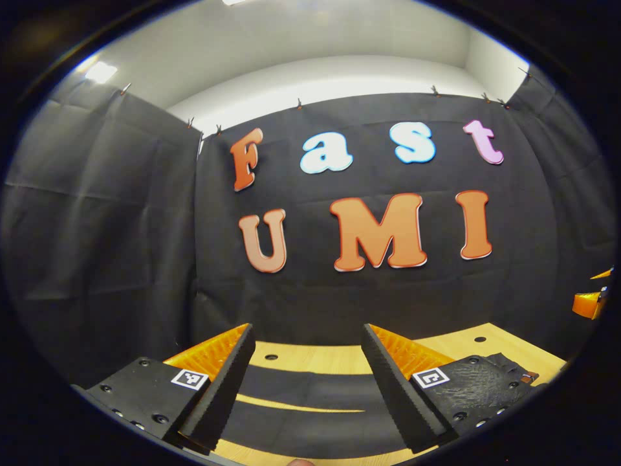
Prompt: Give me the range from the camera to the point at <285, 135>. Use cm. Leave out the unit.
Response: 99.1

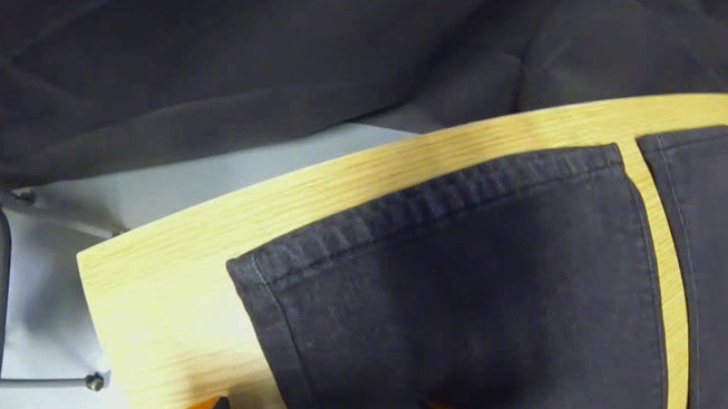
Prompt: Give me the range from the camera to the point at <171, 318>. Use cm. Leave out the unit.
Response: 13.5

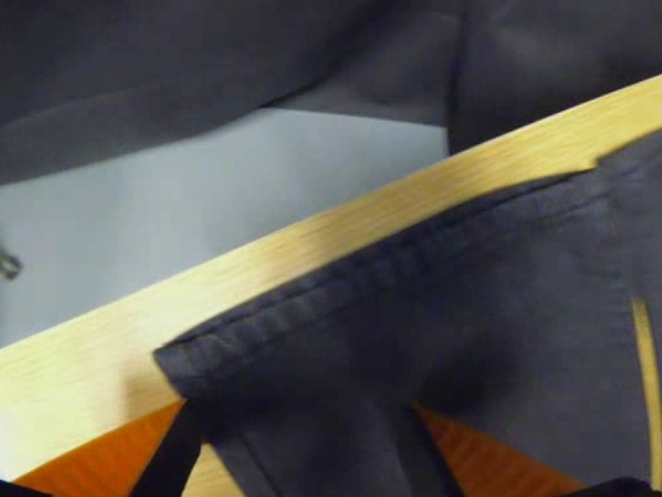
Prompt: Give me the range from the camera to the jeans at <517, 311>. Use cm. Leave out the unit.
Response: 17.3

